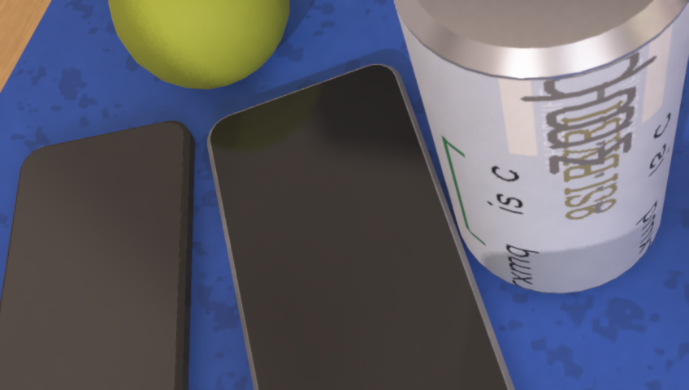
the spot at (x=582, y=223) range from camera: 222mm
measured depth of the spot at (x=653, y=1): 165mm
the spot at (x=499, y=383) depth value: 251mm
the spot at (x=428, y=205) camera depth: 285mm
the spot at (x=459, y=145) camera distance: 207mm
